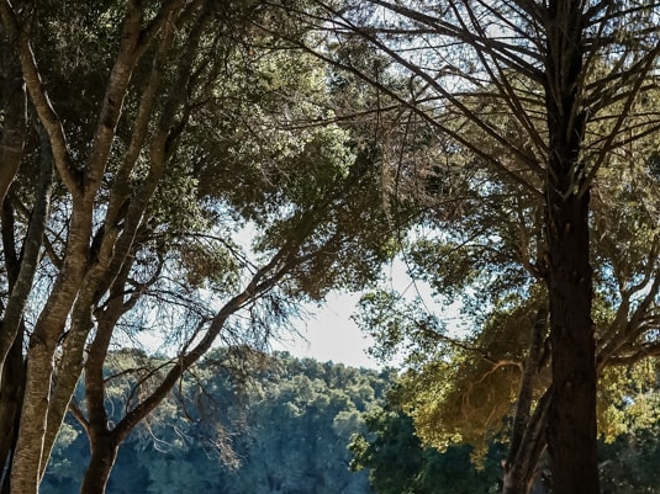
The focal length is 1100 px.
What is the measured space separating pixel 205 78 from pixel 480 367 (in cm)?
767

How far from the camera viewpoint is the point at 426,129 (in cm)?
1244

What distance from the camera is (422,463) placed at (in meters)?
28.4

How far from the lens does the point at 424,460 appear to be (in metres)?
28.2

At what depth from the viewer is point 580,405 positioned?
10538 mm

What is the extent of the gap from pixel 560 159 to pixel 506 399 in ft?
27.7

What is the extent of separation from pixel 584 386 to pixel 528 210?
504 cm

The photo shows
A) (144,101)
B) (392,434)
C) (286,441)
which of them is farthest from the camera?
(286,441)

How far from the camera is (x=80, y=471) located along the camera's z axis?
65293 millimetres

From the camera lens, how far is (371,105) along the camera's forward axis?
40.6 ft

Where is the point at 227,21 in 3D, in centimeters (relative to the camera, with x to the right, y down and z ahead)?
(-79, -174, 846)

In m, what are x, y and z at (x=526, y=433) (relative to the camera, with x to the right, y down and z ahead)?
(2.83, 2.68, 15.79)

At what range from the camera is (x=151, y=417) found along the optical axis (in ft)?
50.1

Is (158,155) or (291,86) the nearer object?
(158,155)

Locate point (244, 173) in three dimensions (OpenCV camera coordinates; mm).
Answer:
(-1087, -949, 14122)

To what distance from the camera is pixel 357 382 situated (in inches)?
2651

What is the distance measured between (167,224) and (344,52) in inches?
180

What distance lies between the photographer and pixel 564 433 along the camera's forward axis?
10526 mm

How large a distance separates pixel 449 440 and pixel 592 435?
349 inches

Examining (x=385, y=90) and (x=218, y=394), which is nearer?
(x=385, y=90)

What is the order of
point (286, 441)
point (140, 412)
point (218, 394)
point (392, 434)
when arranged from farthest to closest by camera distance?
point (286, 441), point (218, 394), point (392, 434), point (140, 412)

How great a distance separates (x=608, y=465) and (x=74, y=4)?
75.7 ft

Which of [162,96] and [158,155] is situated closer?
[158,155]
